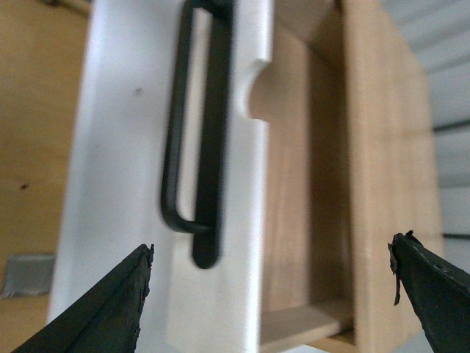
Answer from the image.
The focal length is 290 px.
the handle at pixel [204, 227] along-axis offset from the jaw tips: 5.7 cm
lateral move to align with the handle: left 2.6 cm
